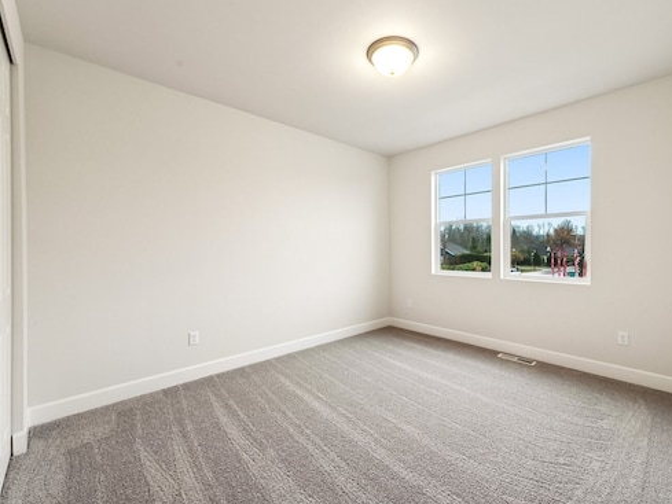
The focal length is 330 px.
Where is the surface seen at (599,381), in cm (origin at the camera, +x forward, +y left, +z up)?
(268, -234, -114)

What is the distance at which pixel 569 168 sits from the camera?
9.89 ft

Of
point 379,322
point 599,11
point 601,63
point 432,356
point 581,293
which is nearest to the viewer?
point 599,11

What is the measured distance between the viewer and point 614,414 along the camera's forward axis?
217 centimetres

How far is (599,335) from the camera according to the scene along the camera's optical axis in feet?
9.13

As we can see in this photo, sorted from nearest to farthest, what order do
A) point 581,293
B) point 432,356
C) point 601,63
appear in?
1. point 601,63
2. point 581,293
3. point 432,356

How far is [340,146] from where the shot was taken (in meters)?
4.27

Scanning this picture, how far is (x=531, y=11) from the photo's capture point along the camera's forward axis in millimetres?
1755

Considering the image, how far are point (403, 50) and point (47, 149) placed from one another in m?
2.58

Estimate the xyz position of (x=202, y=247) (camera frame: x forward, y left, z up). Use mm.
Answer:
(3215, 1206, 51)

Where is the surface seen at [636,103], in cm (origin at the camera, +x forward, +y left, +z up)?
(246, -259, 127)

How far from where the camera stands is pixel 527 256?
3.37 meters

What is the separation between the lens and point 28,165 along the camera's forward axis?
247 cm

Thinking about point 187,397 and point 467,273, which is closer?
point 187,397

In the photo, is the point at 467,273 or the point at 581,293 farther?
the point at 467,273

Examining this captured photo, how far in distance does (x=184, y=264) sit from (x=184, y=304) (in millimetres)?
356

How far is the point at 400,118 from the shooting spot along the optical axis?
3.42 m

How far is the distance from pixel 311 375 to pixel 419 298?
1957 mm

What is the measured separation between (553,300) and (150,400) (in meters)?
3.70

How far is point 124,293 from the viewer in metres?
2.86

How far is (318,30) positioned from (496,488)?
2824 mm

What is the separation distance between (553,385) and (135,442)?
3119 millimetres

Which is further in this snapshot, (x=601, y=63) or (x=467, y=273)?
(x=467, y=273)
